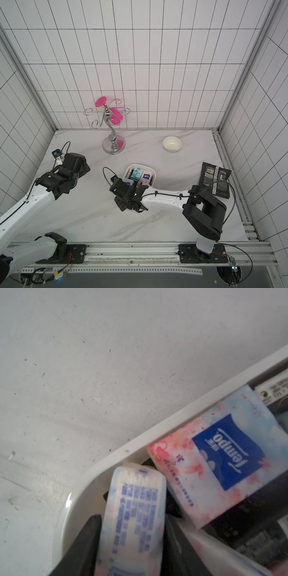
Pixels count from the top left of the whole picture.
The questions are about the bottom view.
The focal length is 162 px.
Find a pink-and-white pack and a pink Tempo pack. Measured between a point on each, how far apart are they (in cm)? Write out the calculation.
Pink-and-white pack: pixel (136, 499), depth ≈ 7.6 cm
Pink Tempo pack: pixel (225, 453), depth ≈ 9.3 cm
Offset across the image ≈ 5.5 cm
Depth offset = 9.3 - 7.6 = 1.7 cm
Total distance = sqrt(offset across the image^2 + depth offset^2) = sqrt(5.5^2 + 1.7^2) = 5.8 cm
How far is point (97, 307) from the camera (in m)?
0.167
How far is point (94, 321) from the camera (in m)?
0.165
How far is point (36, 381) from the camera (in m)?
0.159
